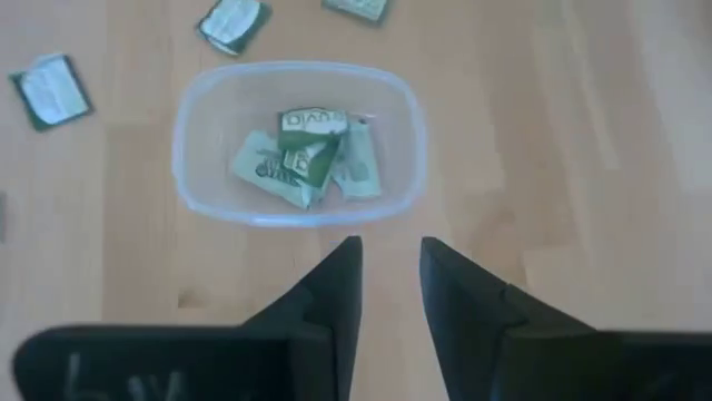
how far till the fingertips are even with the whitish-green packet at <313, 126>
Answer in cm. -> Around 14.9cm to go.
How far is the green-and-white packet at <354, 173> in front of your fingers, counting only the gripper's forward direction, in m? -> Approx. 0.137m.
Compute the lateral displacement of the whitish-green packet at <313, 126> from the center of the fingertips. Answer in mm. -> Roughly 39mm to the left.
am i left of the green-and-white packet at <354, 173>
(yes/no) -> no
